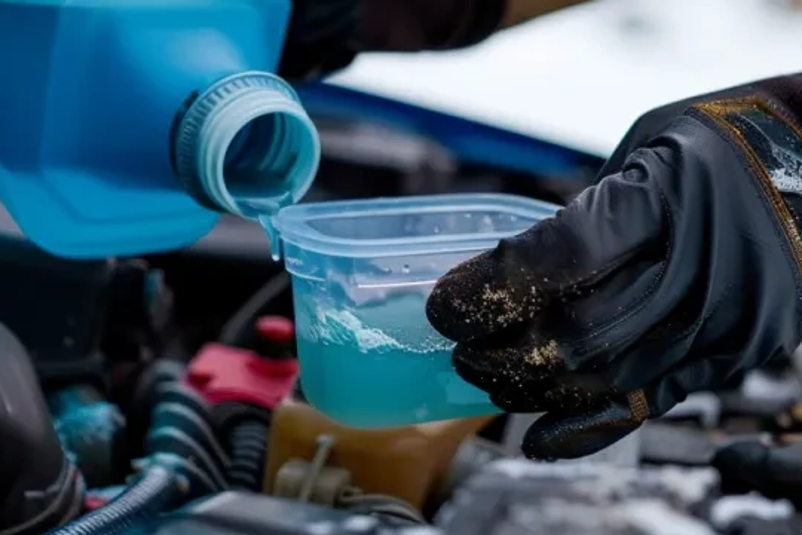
Could you work out the distance between the clear plastic container at (388, 300) and the point at (713, 133)? Reply in plain English. Close to 13.6 cm.
What distance is the clear plastic container at (388, 300) from the camera at? Reply in plain English. The depth is 66.4 cm.
More than 30 cm between the camera and the blue plastic jug at (85, 30)? Yes or no? Yes
Estimate how far from the lens the black glove at (734, 240) is. Reply in plain English. Depth: 61.2 cm.
Depth comparison between the red cap at (241, 376) and the point at (529, 370): which is farther? Reply in plain English. The red cap at (241, 376) is further.
distance from camera to the point at (713, 133)? Reply in plain English. It's 62.6 cm away.
what depth is the point at (184, 17) at
Reply in plain English. Close to 73.2 cm.
Give the 3D distance separating the black glove at (734, 240) and the blue plastic jug at (85, 30). Reply in plain English. Estimated: 27.2 cm.
